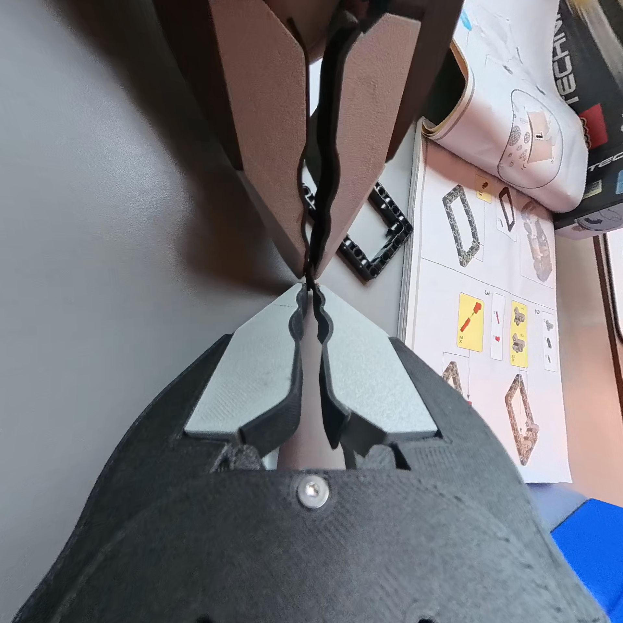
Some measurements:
Q: How far from the camera would you say point column 540, row 25 is (centimetres)? Digits only.
A: 27.0
Q: Compared with point column 532, row 234, is point column 618, row 420 farther from the camera?
A: yep
Q: From this vantage point, how far off is point column 151, row 138 (centimetres)? Digits only.
A: 12.8
Q: Could you work out the distance between point column 532, row 234 and point column 30, row 61 (centimetres)? Digits only.
A: 36.7
Q: Guess how far point column 419, row 433 is from the lens. I need it in centimetres. Digits only.
A: 6.4
Q: Please tell me the depth of point column 37, row 38 as seen from the camera. I need it in centimetres. Digits only.
A: 11.3
